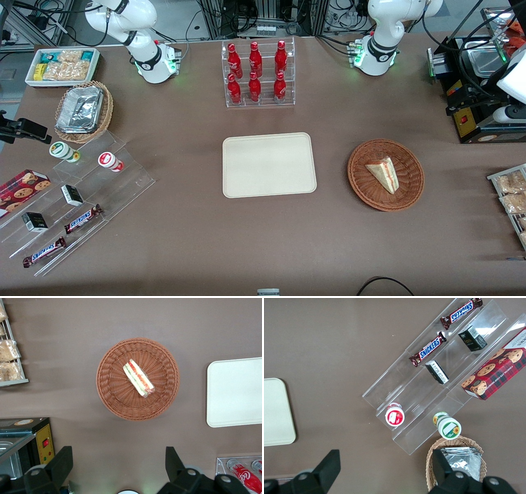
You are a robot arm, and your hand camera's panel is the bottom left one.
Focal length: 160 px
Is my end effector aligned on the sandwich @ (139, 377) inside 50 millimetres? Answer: No
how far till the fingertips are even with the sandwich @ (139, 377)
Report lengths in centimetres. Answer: Measured along the approach axis, the fingertips are short of the sandwich @ (139, 377) by 36.8 centimetres.
